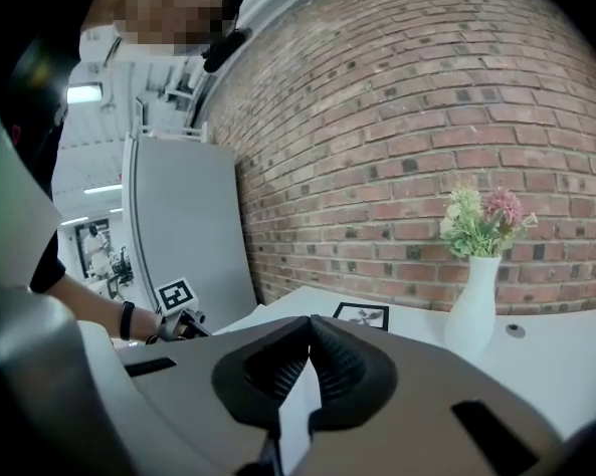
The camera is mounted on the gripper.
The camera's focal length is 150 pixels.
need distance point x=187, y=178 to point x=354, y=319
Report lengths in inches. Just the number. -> 35.5
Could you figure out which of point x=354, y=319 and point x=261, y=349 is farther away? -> point x=354, y=319
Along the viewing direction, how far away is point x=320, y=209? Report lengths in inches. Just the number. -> 21.7
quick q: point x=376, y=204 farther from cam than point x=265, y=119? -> no
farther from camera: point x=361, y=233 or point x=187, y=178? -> point x=187, y=178
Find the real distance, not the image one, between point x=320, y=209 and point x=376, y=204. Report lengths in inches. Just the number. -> 8.1
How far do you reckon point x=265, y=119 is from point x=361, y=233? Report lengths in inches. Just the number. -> 29.4
